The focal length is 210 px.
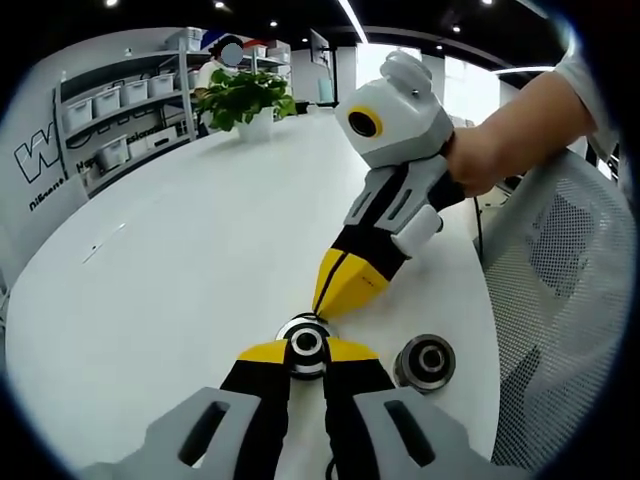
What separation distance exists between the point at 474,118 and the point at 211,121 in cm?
569.3

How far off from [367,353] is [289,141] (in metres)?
0.695

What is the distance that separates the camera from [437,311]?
0.507ft

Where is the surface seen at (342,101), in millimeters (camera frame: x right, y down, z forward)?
(20, -107, 133)

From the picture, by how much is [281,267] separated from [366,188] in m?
0.108

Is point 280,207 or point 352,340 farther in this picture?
point 280,207

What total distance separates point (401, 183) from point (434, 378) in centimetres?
14.4

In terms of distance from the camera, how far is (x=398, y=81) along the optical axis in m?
0.105

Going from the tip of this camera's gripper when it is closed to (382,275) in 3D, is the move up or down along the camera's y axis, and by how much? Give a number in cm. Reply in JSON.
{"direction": "up", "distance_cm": 3.9}

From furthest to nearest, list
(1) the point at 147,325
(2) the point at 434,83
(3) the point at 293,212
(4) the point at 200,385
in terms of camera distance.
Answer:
(2) the point at 434,83 > (3) the point at 293,212 > (1) the point at 147,325 > (4) the point at 200,385

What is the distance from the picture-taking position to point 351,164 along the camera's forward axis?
0.436 meters

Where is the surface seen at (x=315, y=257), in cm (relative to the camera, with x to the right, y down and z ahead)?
(0.0, 1.4, 21.3)

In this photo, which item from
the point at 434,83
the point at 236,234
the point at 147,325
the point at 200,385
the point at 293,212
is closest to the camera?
the point at 200,385

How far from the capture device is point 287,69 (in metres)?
3.505

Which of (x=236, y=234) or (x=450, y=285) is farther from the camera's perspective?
(x=236, y=234)

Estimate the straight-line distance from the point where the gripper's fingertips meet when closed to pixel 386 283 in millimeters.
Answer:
54

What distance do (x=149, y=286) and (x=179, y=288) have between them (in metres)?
0.047

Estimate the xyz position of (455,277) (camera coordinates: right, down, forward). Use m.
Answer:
(0.145, 0.035, 0.182)

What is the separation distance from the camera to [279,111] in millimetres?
653

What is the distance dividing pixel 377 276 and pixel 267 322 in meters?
0.092

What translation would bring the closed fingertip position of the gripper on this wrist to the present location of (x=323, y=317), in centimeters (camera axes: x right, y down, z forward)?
(0.2, -0.9, 2.1)

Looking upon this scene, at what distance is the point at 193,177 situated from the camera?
44.0cm

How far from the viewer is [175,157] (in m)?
0.689

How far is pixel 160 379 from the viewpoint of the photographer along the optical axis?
0.105 meters

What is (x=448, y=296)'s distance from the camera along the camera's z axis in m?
0.165

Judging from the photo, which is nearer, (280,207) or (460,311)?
(460,311)

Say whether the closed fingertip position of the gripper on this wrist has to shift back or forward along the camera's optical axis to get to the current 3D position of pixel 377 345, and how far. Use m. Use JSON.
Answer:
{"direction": "forward", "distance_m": 0.022}
